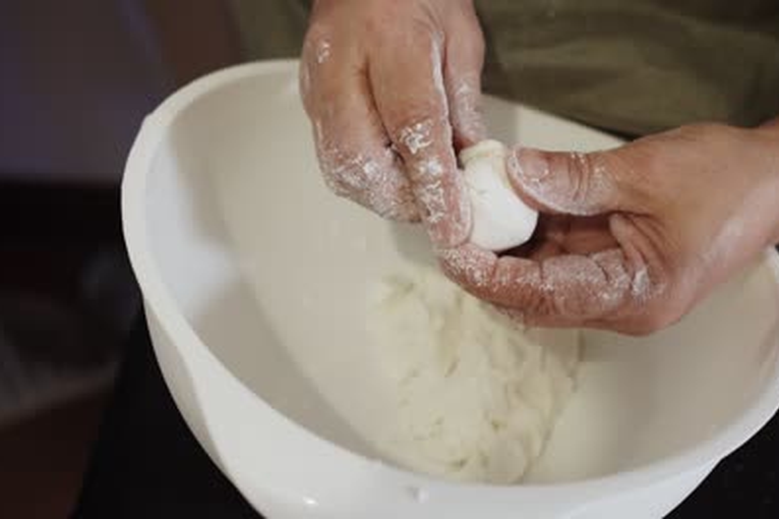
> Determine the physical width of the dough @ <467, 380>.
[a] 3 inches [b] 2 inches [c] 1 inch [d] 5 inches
d
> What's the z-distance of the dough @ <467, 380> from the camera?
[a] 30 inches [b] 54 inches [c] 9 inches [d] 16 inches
a
